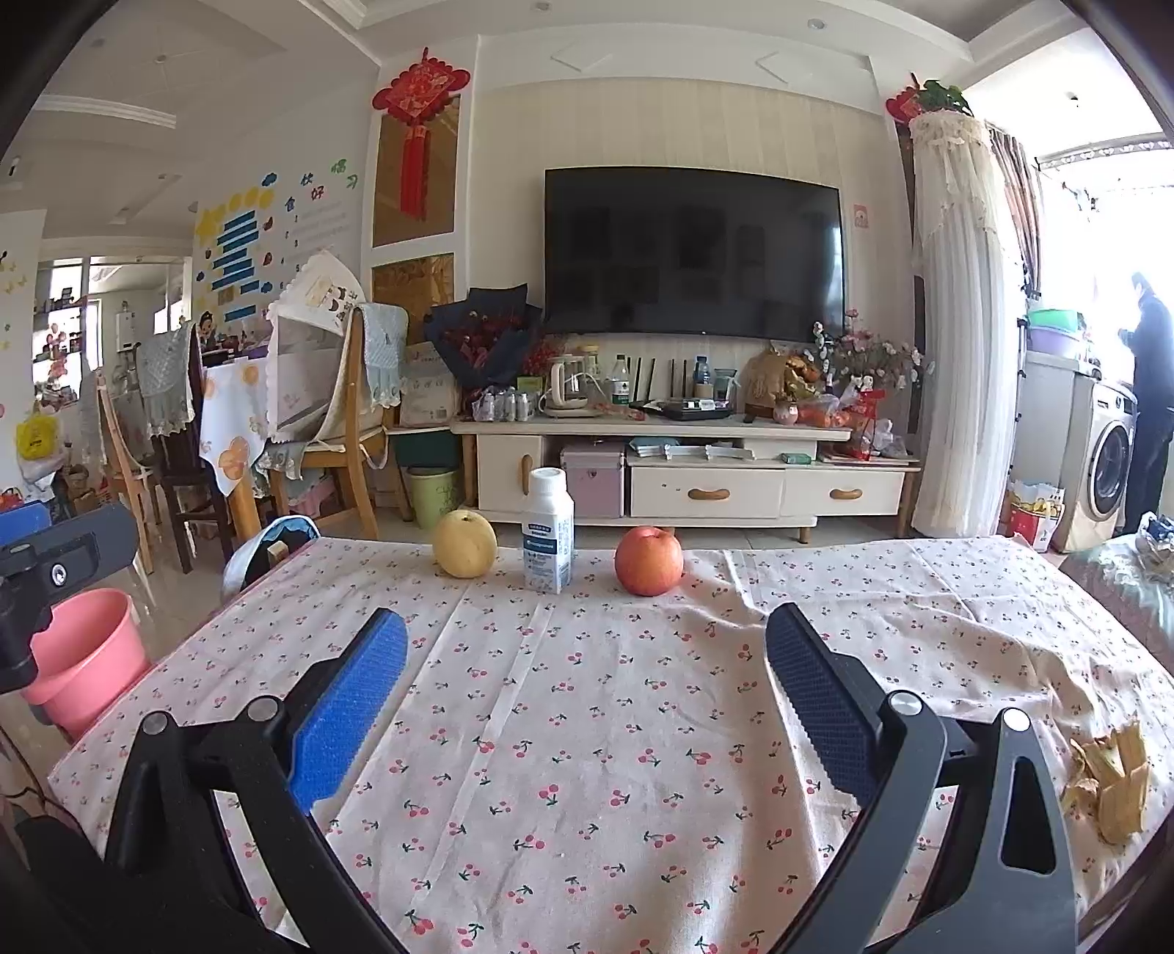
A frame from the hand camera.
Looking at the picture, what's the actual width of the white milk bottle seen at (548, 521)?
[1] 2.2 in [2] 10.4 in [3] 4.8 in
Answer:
1
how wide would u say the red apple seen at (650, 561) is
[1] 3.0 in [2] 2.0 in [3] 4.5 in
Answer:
1
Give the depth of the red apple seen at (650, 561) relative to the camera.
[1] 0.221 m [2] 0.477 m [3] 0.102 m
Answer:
2
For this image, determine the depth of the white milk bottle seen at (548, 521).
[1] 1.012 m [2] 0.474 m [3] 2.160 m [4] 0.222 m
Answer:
2
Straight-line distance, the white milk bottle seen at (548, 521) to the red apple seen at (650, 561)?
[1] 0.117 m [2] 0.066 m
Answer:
1
